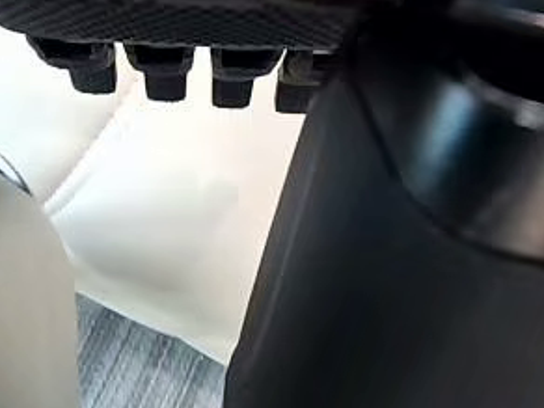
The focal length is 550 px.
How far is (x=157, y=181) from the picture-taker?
0.269 m

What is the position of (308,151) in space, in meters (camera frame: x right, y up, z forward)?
(0.004, 0.006, 0.061)

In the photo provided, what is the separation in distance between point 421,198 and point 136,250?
0.252 meters

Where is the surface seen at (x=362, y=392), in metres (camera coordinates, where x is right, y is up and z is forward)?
(0.009, -0.018, 0.057)

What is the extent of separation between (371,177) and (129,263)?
259mm

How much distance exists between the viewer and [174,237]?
28.4 centimetres

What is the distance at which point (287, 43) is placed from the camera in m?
0.073

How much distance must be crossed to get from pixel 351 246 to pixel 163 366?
28.24 inches

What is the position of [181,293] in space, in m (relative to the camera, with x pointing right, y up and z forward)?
(-0.052, -0.051, 0.314)

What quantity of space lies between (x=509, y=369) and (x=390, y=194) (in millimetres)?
19

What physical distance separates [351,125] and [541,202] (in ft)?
0.057

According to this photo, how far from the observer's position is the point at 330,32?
0.067m

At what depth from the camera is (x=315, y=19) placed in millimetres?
63

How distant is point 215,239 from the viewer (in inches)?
11.38

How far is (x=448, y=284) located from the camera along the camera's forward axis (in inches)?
1.98

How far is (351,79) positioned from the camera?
0.055m

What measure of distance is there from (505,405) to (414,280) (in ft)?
0.049

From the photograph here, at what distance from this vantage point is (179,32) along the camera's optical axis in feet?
0.237
